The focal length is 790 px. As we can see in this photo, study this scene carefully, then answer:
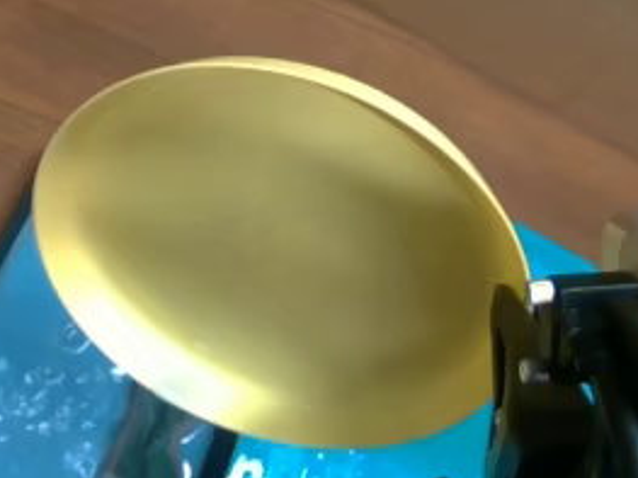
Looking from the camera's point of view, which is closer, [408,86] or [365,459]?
[365,459]

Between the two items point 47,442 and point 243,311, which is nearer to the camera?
point 243,311

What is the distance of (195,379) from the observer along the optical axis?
34.0 centimetres

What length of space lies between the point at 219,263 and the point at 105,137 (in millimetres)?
69

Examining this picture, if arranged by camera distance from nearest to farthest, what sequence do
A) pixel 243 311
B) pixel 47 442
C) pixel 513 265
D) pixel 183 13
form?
pixel 513 265
pixel 243 311
pixel 47 442
pixel 183 13

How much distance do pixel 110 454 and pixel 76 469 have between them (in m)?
0.02

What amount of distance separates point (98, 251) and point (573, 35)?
54.8 centimetres

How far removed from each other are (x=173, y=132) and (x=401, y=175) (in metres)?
0.08

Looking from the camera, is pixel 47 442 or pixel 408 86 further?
pixel 408 86

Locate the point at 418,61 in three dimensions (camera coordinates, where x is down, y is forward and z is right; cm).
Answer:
(-16.2, 74.4, 8.9)

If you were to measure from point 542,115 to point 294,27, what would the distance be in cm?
26.1

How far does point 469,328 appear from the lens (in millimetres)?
292

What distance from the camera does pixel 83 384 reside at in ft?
1.58

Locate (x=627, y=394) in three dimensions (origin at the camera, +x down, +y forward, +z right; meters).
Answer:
(0.030, 0.160, 0.060)

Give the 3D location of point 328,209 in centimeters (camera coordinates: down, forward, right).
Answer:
(-1.0, 28.2, 0.3)

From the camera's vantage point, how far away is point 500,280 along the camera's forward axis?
0.27m

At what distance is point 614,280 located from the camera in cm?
16.4

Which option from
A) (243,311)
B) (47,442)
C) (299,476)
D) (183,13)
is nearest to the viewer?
(243,311)

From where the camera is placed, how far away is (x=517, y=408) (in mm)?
208

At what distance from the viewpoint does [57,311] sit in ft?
1.61

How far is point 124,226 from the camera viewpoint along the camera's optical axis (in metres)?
0.30

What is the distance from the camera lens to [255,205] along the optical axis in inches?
11.31

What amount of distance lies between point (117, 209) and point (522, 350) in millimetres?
156
